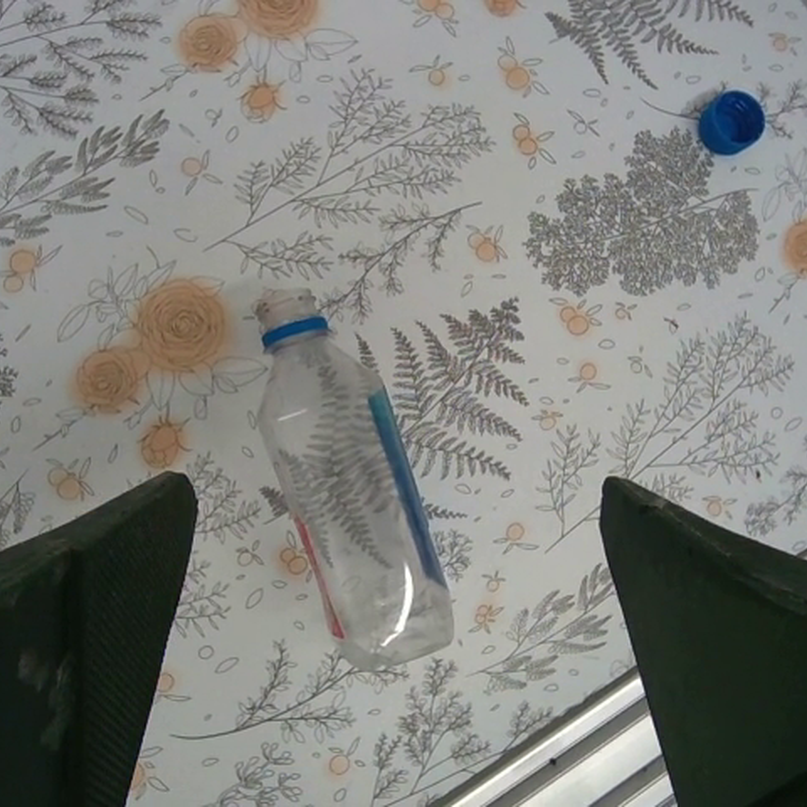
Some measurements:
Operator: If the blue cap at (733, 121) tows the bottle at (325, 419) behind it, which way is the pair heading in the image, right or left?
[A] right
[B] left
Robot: [A] right
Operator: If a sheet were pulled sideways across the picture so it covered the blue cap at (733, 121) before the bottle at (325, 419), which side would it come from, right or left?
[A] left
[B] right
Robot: [B] right
